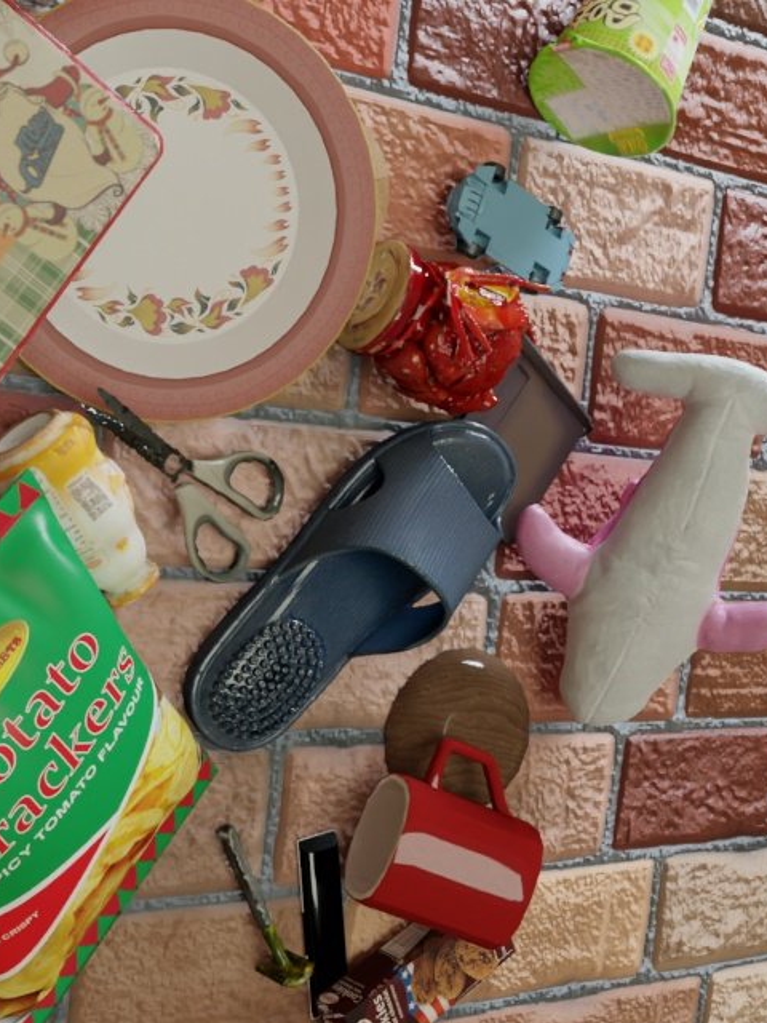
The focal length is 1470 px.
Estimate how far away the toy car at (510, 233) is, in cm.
93.3
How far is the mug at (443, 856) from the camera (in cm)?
92.7
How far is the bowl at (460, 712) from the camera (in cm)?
97.4
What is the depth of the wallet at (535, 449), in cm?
97.0
